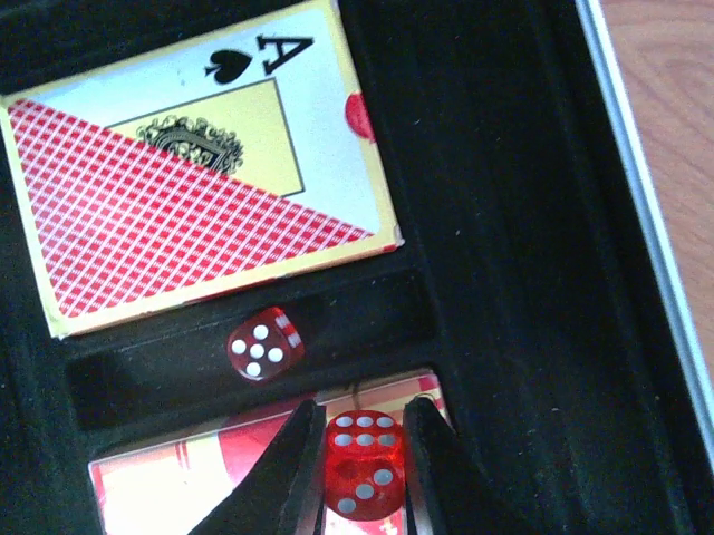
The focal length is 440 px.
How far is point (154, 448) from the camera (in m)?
0.11
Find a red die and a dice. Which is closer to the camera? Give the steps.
Red die: at (365, 489), depth ≈ 8.0 cm
Dice: at (266, 344), depth ≈ 11.6 cm
Compare the depths: 8.0 < 11.6
Closer: red die
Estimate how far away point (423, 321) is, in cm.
11.7
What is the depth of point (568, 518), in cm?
11.9
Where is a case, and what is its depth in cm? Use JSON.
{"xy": [531, 287], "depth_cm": 11.9}
